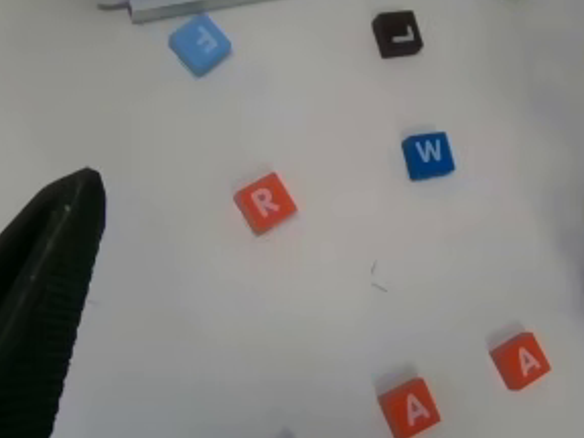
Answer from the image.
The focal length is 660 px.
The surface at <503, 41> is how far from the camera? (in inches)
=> 20.6
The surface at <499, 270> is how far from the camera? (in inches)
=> 18.6
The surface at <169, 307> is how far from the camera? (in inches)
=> 15.9
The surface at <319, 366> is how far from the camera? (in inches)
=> 16.6
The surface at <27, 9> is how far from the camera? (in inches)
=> 16.8
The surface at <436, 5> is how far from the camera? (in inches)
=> 20.2
